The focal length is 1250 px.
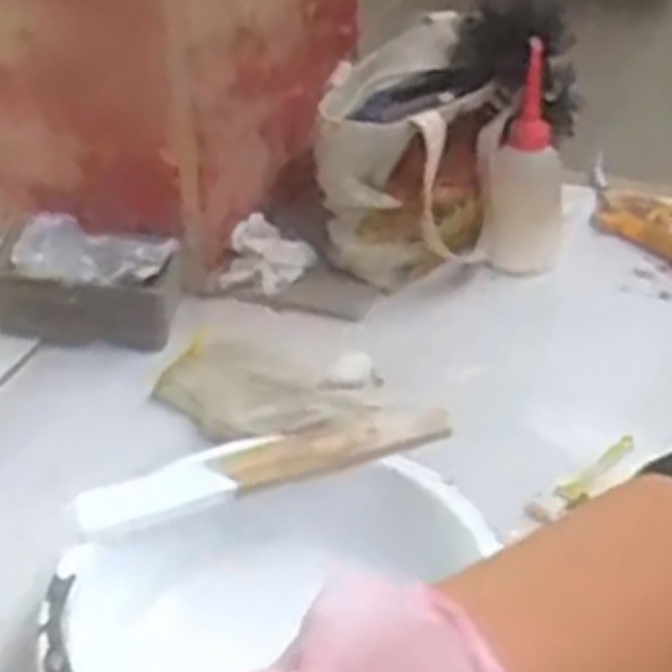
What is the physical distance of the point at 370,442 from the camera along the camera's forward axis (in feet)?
2.225

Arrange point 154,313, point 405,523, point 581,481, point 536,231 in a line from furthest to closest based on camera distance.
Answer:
point 536,231 > point 154,313 > point 581,481 > point 405,523

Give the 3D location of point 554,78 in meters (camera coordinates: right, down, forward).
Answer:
(0.173, -0.203, 0.976)

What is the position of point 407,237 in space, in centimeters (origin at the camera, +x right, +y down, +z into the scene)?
(5.5, -7.5, 95.3)

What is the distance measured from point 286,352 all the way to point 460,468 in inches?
7.03

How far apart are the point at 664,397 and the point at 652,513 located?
0.565 m

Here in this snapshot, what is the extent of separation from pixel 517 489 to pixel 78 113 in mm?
421

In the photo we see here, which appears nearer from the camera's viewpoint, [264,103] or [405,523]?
[405,523]

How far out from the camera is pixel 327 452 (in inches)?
26.58

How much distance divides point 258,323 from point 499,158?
224mm

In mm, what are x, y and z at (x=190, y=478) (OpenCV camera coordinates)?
(-76, 76, 667)

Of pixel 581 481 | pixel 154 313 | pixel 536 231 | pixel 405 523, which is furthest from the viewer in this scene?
pixel 536 231

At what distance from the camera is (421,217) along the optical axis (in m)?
0.945

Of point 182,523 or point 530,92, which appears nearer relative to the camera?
point 182,523

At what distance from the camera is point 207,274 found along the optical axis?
0.955 meters

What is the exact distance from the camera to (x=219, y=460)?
67.4 centimetres

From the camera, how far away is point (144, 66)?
2.826 feet

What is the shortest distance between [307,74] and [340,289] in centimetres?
17.8

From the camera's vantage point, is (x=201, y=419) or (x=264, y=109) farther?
(x=264, y=109)

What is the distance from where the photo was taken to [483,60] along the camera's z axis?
97.1 centimetres

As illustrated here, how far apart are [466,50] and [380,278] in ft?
0.625

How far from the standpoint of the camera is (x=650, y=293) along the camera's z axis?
96.7 cm

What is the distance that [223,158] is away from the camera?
93.7 centimetres
